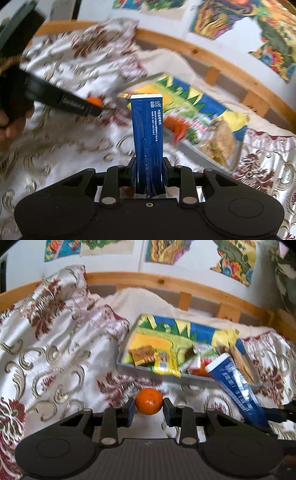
Which one is closer to the lens, the blue packet at (235, 386) or the white pillow at (140, 301), in this image?
blue packet

How far does the wooden bed rail at (166, 284) lie from the point of view of this shot (meters)? Number only.
0.462

Tell me how far into the scene the grey snack tray at (140, 368) sits, measured from the camera. Report lengths in meters. Number only.
0.270

depth from camera for point (37, 338)
Report lengths in meters. Number only.
0.229

quick q: point (251, 407) under 0.2 m from the cam? Return a boolean.
true

am i right that point (250, 343) is further from camera than point (80, 387)
Return a boolean.
true

